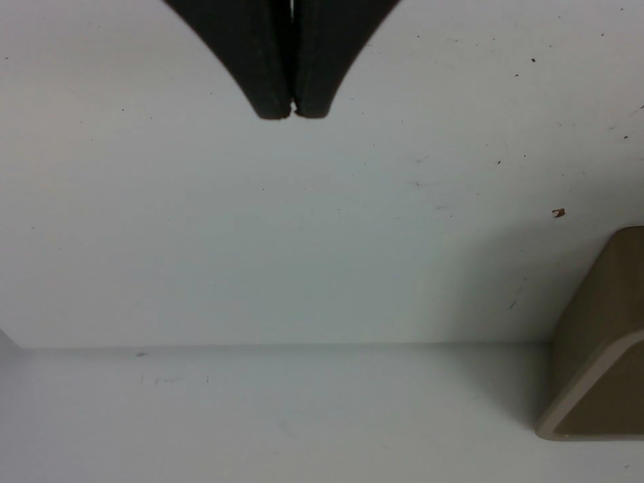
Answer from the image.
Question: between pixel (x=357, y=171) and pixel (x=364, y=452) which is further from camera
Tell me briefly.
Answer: It would be pixel (x=364, y=452).

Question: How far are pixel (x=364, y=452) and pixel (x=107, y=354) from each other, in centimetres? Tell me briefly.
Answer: 26 cm

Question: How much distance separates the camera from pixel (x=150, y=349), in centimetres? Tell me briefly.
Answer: The camera is 59 cm from pixel (x=150, y=349).

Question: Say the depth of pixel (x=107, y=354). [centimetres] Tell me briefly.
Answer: Its depth is about 59 cm.

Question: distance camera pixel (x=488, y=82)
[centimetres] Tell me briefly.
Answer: Roughly 31 cm.

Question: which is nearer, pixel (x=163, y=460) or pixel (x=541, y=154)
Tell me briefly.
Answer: Pixel (x=541, y=154), I think.

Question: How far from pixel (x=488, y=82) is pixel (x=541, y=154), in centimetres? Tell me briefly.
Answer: Roughly 7 cm in a straight line.

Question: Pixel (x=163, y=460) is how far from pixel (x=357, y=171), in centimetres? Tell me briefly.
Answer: The distance is about 33 cm.

